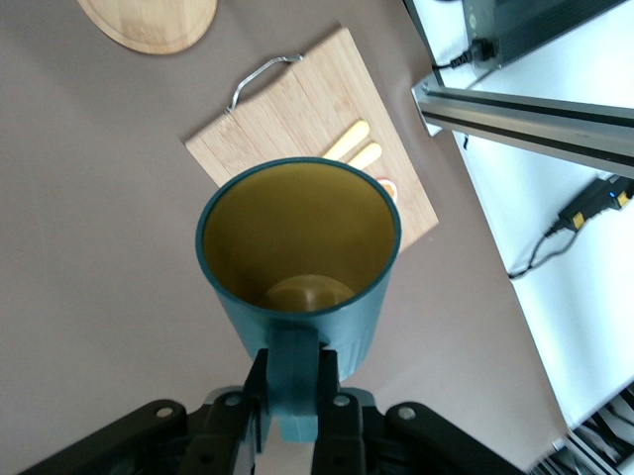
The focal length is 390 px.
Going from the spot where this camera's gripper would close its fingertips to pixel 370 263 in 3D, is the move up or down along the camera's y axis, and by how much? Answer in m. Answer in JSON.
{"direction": "up", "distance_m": 0.051}

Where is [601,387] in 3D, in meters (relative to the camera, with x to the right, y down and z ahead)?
(0.864, 0.447, 1.167)

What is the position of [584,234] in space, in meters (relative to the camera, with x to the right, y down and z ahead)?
(0.572, -0.017, 0.822)

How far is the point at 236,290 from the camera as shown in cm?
19.0

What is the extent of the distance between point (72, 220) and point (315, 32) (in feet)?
1.20

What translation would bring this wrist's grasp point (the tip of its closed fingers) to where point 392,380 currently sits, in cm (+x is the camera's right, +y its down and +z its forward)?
(15.9, 22.2, 62.0)

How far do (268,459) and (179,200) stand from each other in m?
0.56

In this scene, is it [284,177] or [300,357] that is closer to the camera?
[300,357]

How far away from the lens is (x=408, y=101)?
540mm

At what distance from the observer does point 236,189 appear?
16.8 centimetres

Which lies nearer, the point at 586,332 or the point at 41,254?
the point at 41,254

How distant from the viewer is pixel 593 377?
1.12 metres

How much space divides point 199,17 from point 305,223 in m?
0.33

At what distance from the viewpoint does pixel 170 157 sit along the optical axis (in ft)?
1.51

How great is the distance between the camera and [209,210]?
0.510ft

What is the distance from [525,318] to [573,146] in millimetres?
634

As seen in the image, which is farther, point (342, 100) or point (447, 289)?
point (447, 289)

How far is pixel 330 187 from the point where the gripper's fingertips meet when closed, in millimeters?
91

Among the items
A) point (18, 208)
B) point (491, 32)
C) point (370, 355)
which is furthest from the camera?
point (370, 355)

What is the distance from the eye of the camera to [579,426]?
1.22m

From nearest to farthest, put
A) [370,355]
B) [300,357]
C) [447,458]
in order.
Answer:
[447,458]
[300,357]
[370,355]

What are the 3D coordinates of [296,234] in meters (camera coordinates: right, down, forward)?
(-0.012, -0.004, 0.205)

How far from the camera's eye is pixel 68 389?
53.4 cm

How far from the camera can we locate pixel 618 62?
2.151 ft

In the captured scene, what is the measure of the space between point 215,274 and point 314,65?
37.8 cm

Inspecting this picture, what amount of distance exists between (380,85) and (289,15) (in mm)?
147

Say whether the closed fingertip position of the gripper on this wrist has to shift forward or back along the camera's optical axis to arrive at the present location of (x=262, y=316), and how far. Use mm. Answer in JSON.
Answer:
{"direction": "back", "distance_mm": 33}
